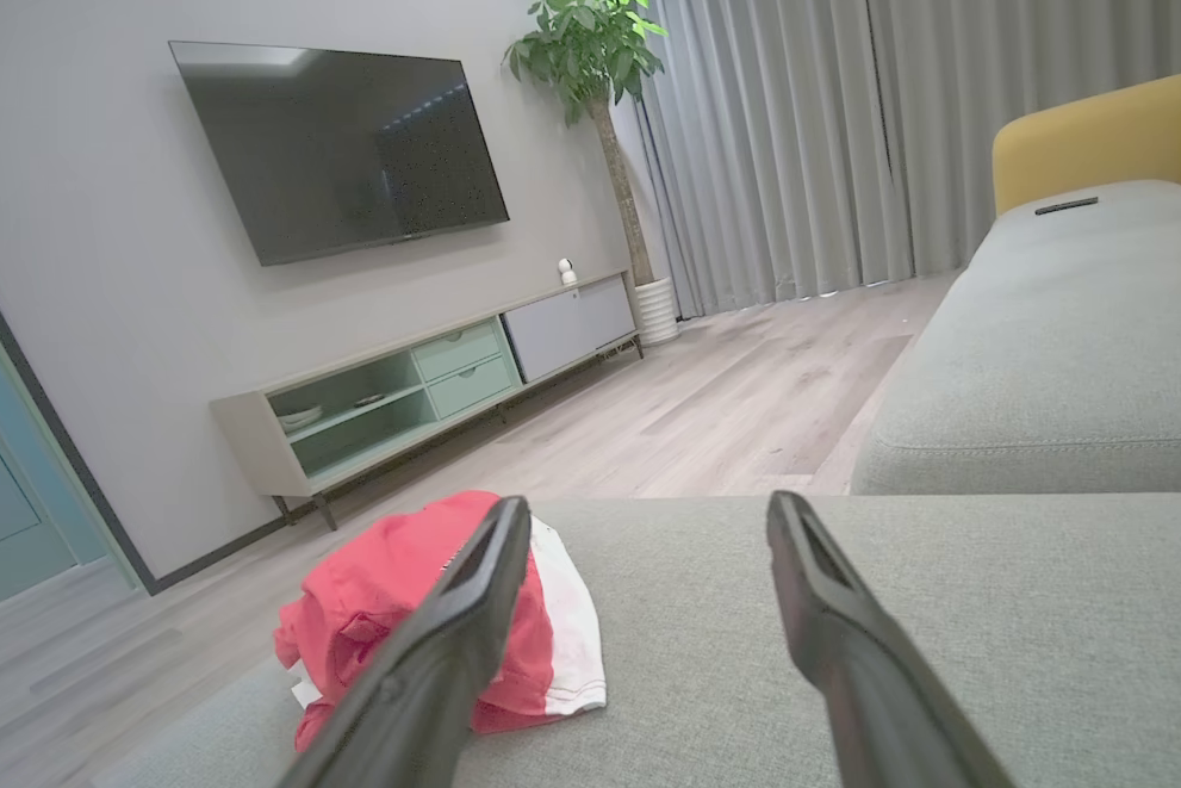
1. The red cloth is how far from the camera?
About 0.31 m
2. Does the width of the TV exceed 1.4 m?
No
